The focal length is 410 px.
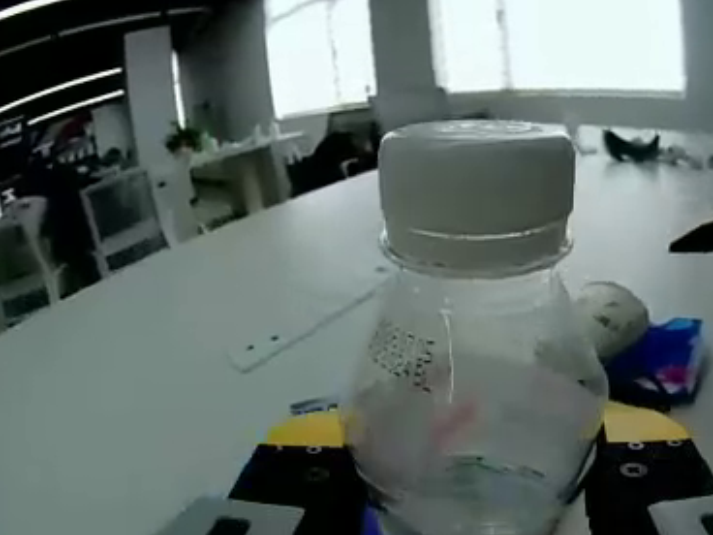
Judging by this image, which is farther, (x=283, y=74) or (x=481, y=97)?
(x=283, y=74)

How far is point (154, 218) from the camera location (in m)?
2.098

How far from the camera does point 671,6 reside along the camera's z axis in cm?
138.5

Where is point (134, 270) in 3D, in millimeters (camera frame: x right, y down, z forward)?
(-512, 16, 840)

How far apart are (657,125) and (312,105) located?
324.2 cm

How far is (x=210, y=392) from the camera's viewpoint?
0.413 metres

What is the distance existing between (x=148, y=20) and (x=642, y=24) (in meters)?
5.827

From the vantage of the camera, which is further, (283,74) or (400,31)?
(283,74)

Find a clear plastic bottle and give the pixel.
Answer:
[475, 402]

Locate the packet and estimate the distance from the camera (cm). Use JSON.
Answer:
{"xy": [667, 355], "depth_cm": 26.8}

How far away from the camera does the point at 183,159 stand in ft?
10.403

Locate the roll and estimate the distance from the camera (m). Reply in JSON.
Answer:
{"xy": [613, 318], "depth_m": 0.271}

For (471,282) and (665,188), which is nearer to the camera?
(471,282)

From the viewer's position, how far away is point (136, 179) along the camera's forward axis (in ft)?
6.416

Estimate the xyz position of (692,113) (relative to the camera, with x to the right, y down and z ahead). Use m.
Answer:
(1.758, -0.826, 1.542)

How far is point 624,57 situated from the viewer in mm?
1737

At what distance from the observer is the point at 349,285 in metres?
0.579

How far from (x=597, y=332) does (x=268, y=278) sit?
0.512 metres

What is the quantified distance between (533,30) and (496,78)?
0.436 m

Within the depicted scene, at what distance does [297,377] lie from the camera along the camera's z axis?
1.360 feet
